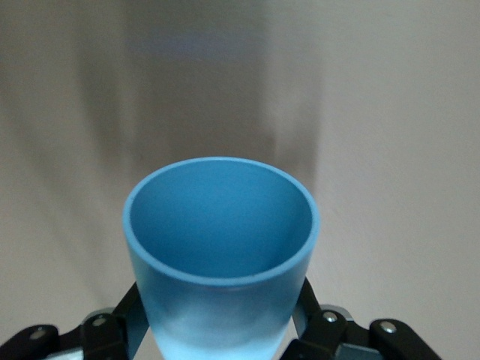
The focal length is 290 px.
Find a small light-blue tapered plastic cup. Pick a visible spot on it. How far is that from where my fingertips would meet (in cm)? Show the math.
Where the fingertips would meet: at (222, 286), depth ≈ 16.4 cm
Small light-blue tapered plastic cup: at (220, 229), depth ≈ 15.6 cm
Forward = object depth - fingertip depth = 15.6 - 16.4 = -0.8 cm
Right of the fingertips ≈ 0.0 cm
Down from the fingertips ≈ -3.4 cm
Distance = √(forward² + right² + down²) = √((-0.8)² + 0.0² + (-3.4)²) = 3.5 cm
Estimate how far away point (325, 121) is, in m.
0.176
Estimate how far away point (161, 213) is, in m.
0.132
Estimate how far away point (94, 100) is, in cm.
17.5
